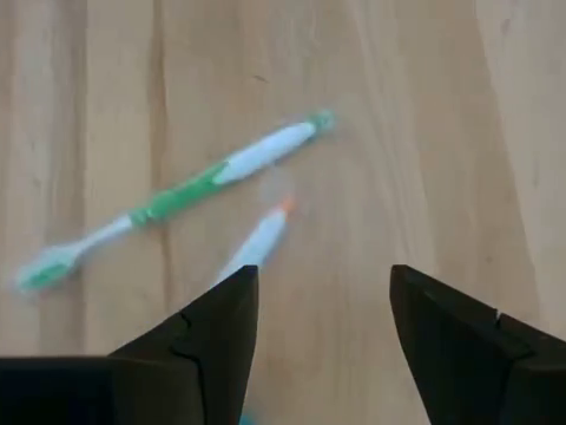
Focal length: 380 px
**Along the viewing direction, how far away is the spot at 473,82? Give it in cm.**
21.3

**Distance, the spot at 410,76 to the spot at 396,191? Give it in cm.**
6.8

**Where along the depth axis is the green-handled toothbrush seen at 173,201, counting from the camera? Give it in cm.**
21.0

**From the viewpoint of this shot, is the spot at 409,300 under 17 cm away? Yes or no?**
yes

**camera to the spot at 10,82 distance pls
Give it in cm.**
23.1

